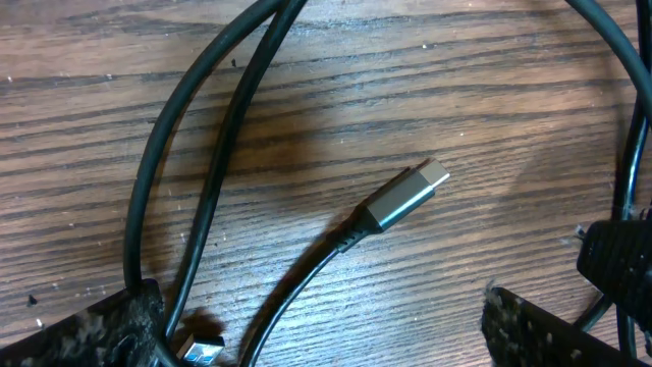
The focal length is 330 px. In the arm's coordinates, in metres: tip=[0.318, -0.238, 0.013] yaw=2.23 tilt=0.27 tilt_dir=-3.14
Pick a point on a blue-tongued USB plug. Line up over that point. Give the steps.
Blue-tongued USB plug: pixel (201, 351)
Spot straight below the gripper: (315, 270)
Offset right in the image ≈ -0.039 m
Offset up in the image ≈ -0.026 m
Image right, in the arm's axes = (cos(yaw), sin(yaw)) = (cos(2.23), sin(2.23)) = (-0.612, 0.790)
Image up, in the arm's axes = (-sin(yaw), cos(yaw)) = (-0.790, -0.612)
Move = offset right · image right + offset up · image up = -0.039 · (-0.612, 0.790) + (-0.026) · (-0.790, -0.612) = (0.044, -0.015) m
Target = tip + move = (0.318, -0.238) + (0.044, -0.015) = (0.362, -0.253) m
Length of the move = √(0.044² + (-0.015)²) = 0.046 m
Lined up already (within 0.02 m)? 0.046 ≥ 0.02, so no
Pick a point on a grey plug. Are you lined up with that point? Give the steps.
Grey plug: pixel (408, 194)
Spot straight below the gripper: (315, 270)
Offset right in the image ≈ 0.029 m
Offset up in the image ≈ 0.028 m
Image right, in the arm's axes = (cos(yaw), sin(yaw)) = (cos(2.23), sin(2.23)) = (-0.612, 0.790)
Image up, in the arm's axes = (-sin(yaw), cos(yaw)) = (-0.790, -0.612)
Move = offset right · image right + offset up · image up = 0.029 · (-0.612, 0.790) + 0.028 · (-0.790, -0.612) = (-0.040, 0.006) m
Target = tip + move = (0.318, -0.238) + (-0.040, 0.006) = (0.278, -0.232) m
Length of the move = √((-0.040)² + 0.006²) = 0.040 m
Lined up (within 0.02 m)? 0.040 ≥ 0.02, so no
